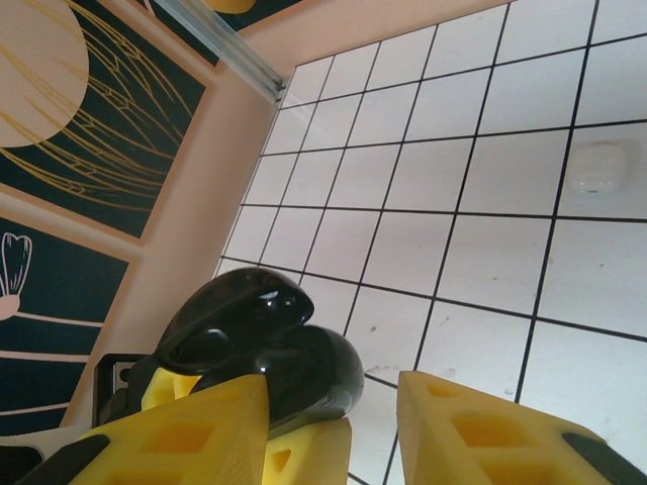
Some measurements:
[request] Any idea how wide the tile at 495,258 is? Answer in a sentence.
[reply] A grasp on the tile at 495,258 requires a jaw opening of about 9.2 cm.
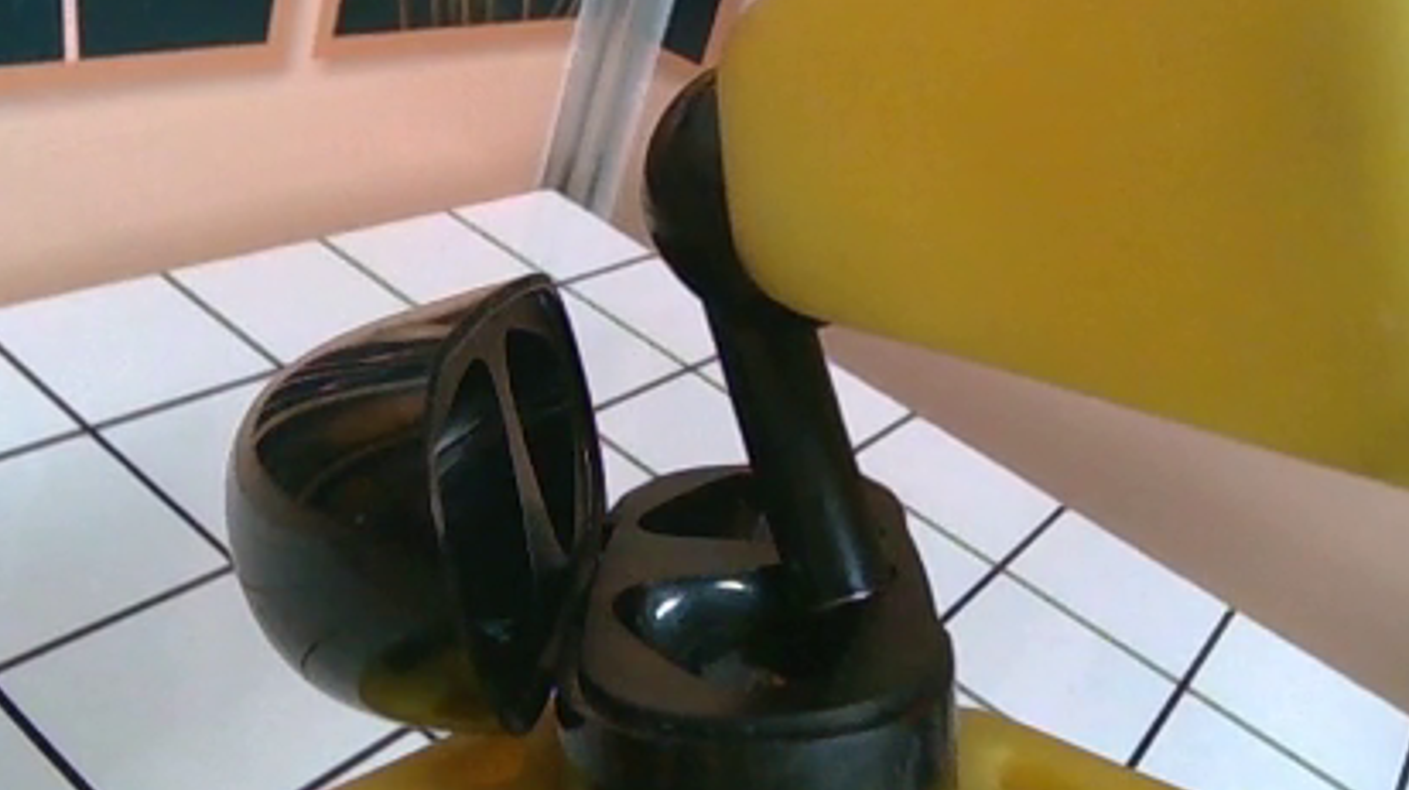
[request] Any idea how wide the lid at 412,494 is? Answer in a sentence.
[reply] A grasp on the lid at 412,494 requires a jaw opening of about 2.6 cm.
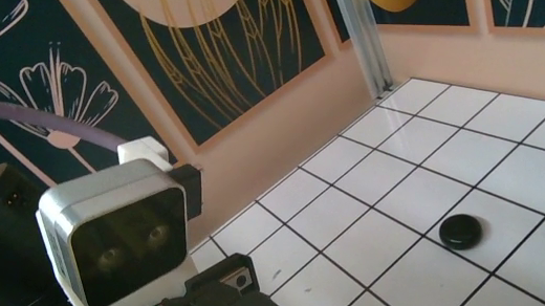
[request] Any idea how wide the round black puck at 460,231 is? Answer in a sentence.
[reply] A grasp on the round black puck at 460,231 requires a jaw opening of about 4.7 cm.
